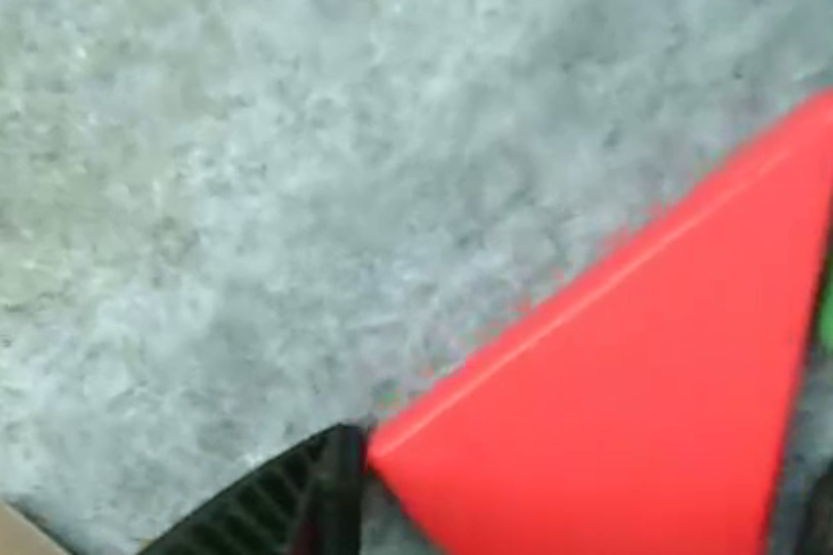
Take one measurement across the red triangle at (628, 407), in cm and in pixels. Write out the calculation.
Physical span ~ 3.6 cm
Edges: (453, 373), (782, 437)
Span in the image = sqrt((782 - 453)**2 + (437 - 373)**2) = 335 px
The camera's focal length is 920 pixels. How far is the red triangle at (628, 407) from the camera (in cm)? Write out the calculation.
Depth = focal length * physical span / span in the image = 920 * 3.6 / 335 = 9.9 cm
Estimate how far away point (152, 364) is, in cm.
11.9
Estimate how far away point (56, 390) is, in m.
0.12
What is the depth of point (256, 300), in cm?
11.5
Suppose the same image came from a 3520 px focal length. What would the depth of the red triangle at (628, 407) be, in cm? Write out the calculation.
Depth = focal length * physical span / span in the image = 3520 * 3.6 / 335 = 37.8 cm
